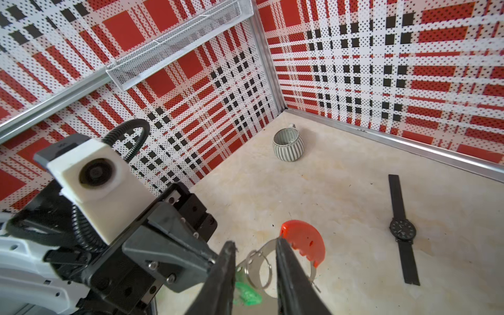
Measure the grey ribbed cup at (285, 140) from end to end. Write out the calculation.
True span ≈ 10.9 cm
Opposite edges: (279, 130), (296, 159)
Span in pixels = sqrt((296 - 279)^2 + (159 - 130)^2) = 34 px
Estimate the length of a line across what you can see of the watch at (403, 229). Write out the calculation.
True span ≈ 4.3 cm
Opposite edges: (392, 233), (414, 227)
Span in pixels = sqrt((414 - 392)^2 + (233 - 227)^2) = 23 px
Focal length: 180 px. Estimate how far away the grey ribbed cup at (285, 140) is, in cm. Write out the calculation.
Distance from the camera = focal length * true span / span in pixels = 180 * 10.9 / 34 = 57.7 cm
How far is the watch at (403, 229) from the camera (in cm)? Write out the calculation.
Distance from the camera = focal length * true span / span in pixels = 180 * 4.3 / 23 = 33.7 cm
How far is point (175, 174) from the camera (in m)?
0.717
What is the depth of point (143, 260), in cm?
13.8
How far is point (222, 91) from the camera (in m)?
0.705
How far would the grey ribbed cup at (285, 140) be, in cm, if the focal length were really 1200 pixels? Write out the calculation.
Distance from the camera = focal length * true span / span in pixels = 1200 * 10.9 / 34 = 384.7 cm
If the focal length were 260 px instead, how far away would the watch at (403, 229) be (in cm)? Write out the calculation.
Distance from the camera = focal length * true span / span in pixels = 260 * 4.3 / 23 = 48.6 cm
